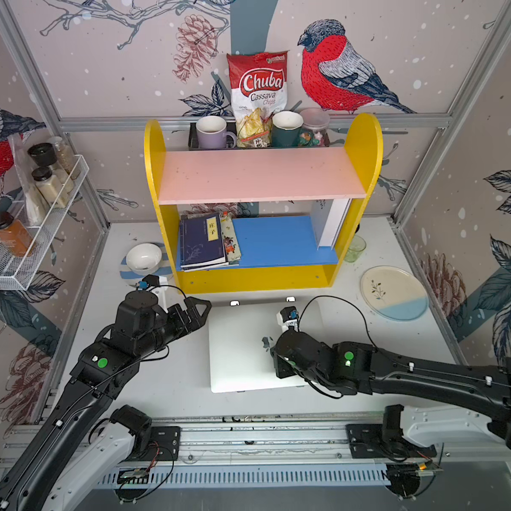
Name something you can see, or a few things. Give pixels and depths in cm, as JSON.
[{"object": "rear spice jar", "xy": [66, 156], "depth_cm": 86.1}, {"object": "orange spice jar", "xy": [10, 230], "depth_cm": 66.0}, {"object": "black lid spice jar", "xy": [41, 154], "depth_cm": 78.1}, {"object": "clear plastic bag", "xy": [34, 210], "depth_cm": 71.3}, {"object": "dark green mug", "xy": [286, 127], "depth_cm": 81.4}, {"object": "purple mug", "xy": [213, 134], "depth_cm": 82.6}]
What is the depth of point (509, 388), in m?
0.430
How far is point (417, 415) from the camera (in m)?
0.613
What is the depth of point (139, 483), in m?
0.725
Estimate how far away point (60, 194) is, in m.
0.795
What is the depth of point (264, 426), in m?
0.781
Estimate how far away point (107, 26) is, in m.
0.775
